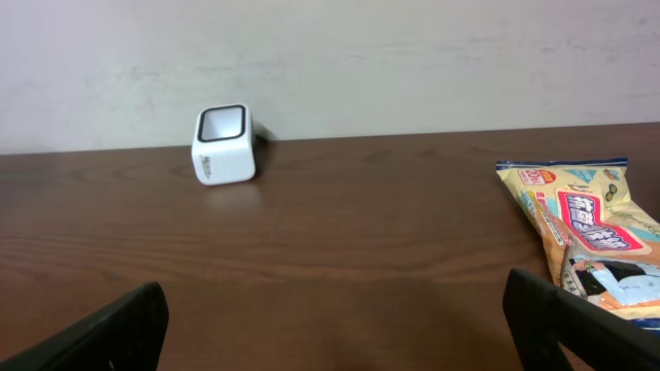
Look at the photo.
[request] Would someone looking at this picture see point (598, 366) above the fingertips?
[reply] No
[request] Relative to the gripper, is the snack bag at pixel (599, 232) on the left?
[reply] No
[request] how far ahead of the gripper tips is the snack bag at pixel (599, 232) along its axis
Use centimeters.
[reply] 19.6 centimeters
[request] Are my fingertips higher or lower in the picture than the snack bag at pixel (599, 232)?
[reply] Lower
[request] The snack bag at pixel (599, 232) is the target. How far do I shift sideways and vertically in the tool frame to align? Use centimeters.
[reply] 25.6 centimeters right, 10.0 centimeters down
